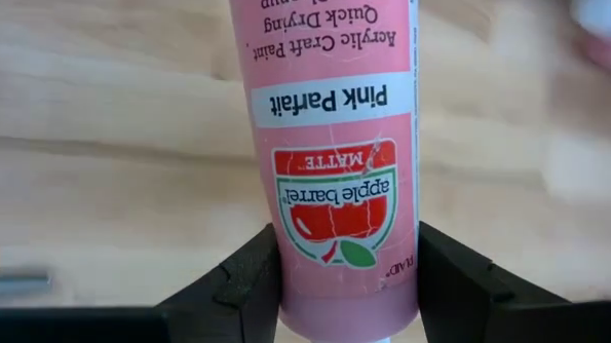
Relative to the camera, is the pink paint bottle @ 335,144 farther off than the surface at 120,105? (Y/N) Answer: N.
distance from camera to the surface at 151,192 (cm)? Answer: The depth is 16.3 cm.
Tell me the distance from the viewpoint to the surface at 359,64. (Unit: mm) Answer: Approximately 67 mm.
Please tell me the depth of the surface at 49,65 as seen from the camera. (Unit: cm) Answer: The camera is 14.5 cm from the surface at 49,65.
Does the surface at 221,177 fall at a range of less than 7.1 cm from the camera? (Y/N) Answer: N.
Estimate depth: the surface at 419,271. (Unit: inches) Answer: 3.4 in.
